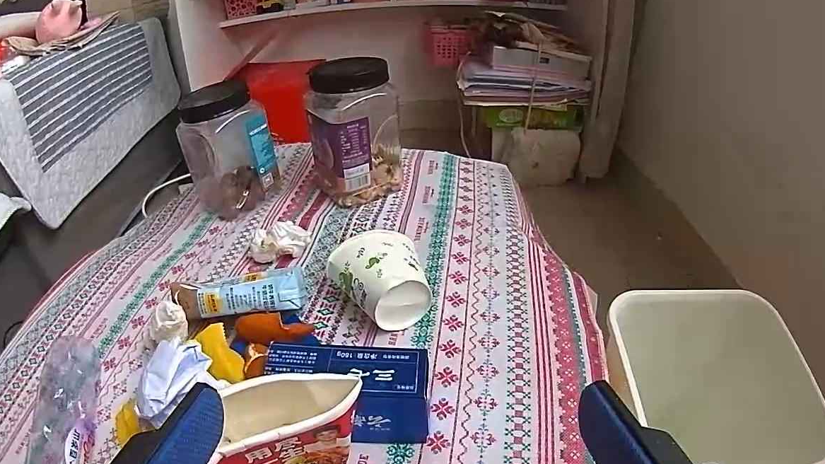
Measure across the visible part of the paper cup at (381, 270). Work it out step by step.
Actual span ≈ 9.6 cm
Edges: (348, 239), (425, 312)
Apparent span = √((425 − 348)² + (312 − 239)²) = 106 px
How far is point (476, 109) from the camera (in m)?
1.022
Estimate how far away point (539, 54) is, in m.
0.904
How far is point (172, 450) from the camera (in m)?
0.079
